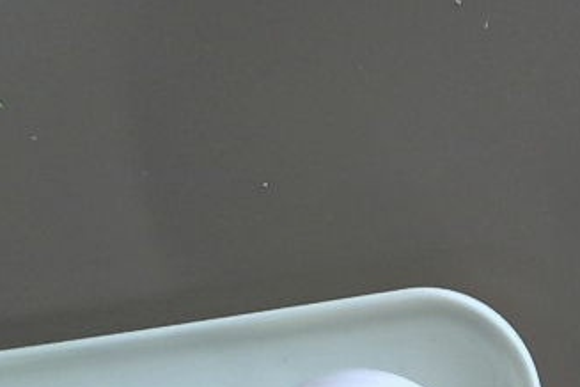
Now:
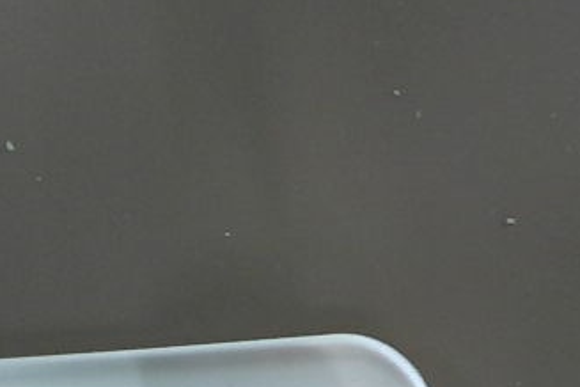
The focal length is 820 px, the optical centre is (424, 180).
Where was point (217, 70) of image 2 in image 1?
out of view
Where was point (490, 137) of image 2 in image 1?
[577, 42]
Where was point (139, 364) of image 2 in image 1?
[169, 343]
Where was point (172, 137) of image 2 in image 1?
[192, 74]
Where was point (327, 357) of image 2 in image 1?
[398, 316]
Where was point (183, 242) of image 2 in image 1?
[214, 196]
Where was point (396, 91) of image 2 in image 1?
out of view
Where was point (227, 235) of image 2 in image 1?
[267, 183]
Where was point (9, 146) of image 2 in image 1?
out of view
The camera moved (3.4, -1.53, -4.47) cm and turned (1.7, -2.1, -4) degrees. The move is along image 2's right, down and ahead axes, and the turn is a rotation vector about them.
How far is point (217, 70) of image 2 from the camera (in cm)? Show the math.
In image 1: out of view, so can't triangulate
Estimated depth ≈ 31.8 cm
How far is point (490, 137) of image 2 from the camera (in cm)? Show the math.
In image 1: (577, 42)
Lens distortion: small
Corrected for the turn = (577, 42) rotated by (-1.7, 2.1, 4) degrees = (616, 78)
Disparity in x = 616 - 490 = 126 px
Pixels from centre = 616 - 424 = 192 px
Depth = (focal length · move right - pixels from centre · move ahead) / disparity = (820 · 3.4 - 192 · (-4.47)) / 126 = (2788 - (-858.24)) / 126 = 3646.24 / 126 = 28.9 cm
